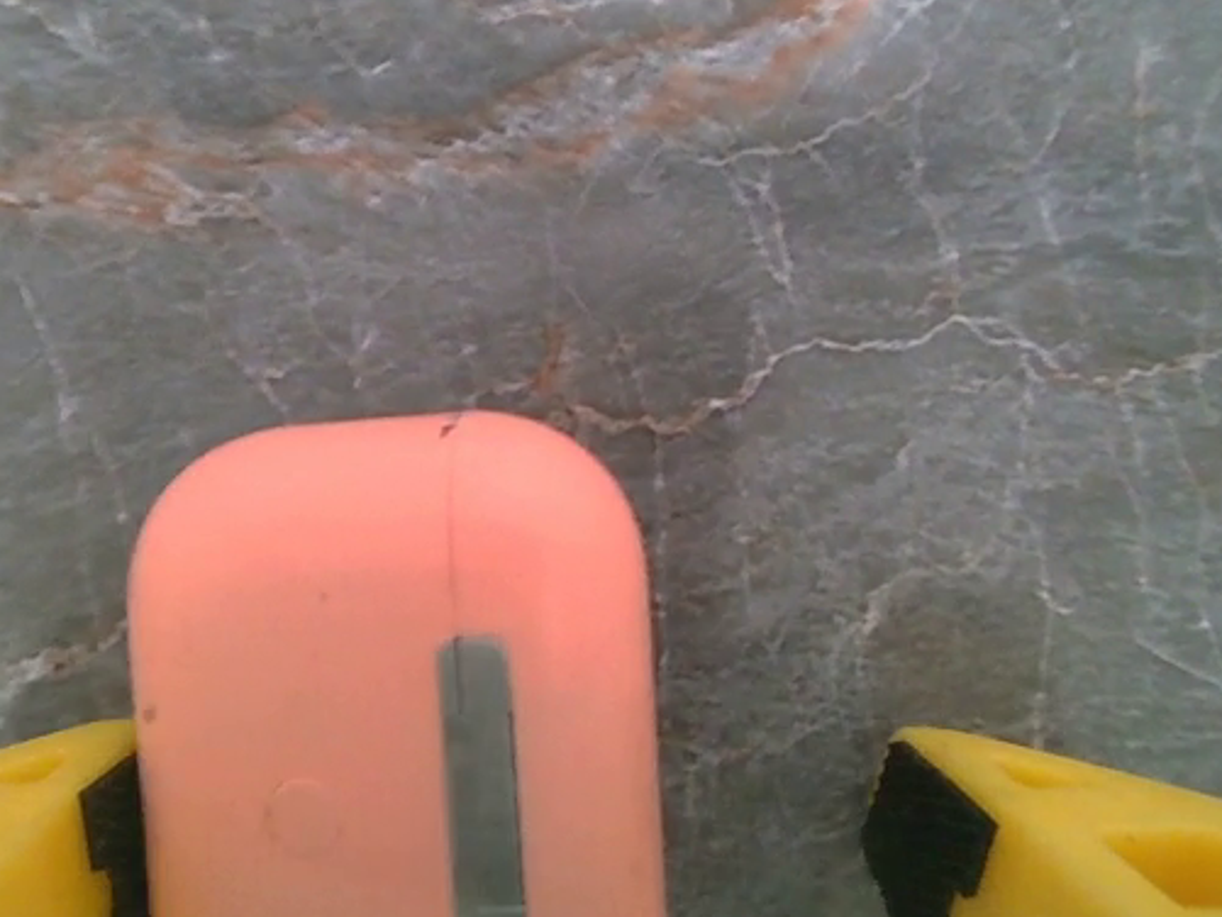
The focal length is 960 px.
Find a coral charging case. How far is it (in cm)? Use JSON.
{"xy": [396, 630], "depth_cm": 7.3}
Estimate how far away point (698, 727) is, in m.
0.093
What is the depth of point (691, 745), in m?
0.093
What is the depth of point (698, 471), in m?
0.092
